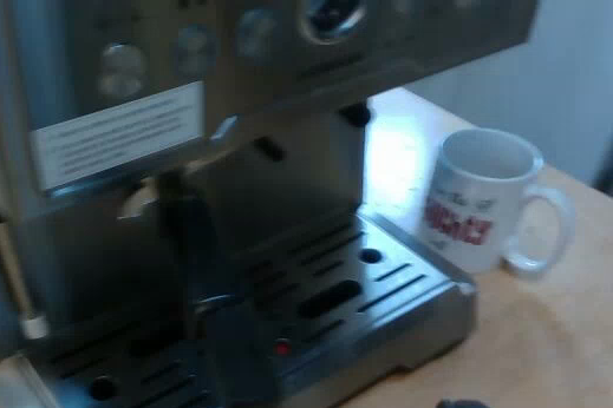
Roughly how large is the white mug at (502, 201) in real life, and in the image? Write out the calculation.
True size: about 11.2 cm
Endpoints: (487, 270), (518, 137)
Size in the image = sqrt((518 - 487)^2 + (270 - 137)^2) = 137 px
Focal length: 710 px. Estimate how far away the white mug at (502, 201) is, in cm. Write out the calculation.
Depth = focal length * true size / size in the image = 710 * 11.2 / 137 = 58.0 cm
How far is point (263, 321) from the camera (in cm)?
47.5
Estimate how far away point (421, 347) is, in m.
0.499
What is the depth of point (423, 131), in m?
0.782
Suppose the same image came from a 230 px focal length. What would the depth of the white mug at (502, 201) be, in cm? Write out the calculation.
Depth = focal length * true size / size in the image = 230 * 11.2 / 137 = 18.8 cm
